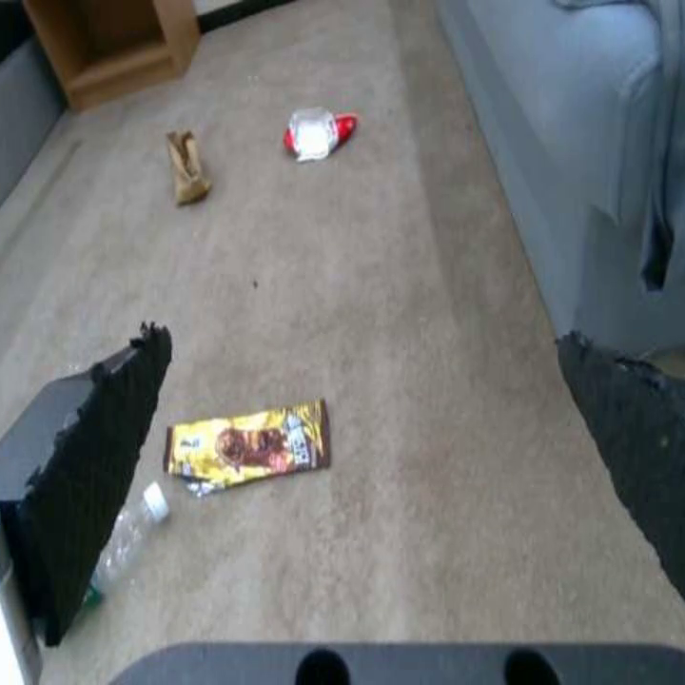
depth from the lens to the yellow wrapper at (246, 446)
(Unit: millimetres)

Somewhere near 579 mm.

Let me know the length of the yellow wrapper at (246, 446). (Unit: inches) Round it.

I make the yellow wrapper at (246, 446) about 8 in.

